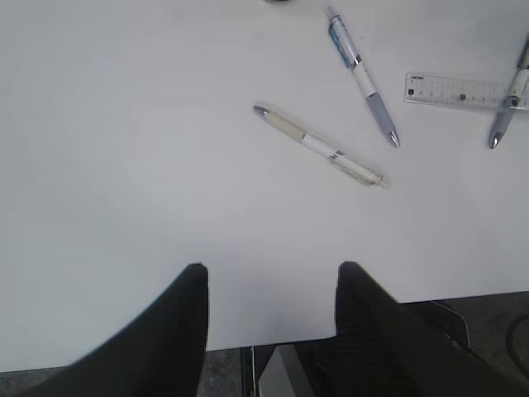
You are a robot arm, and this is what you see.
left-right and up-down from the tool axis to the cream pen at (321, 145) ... 4.8 centimeters to the right / 2.8 centimeters down.
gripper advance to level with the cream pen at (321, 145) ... 26.1 centimeters.
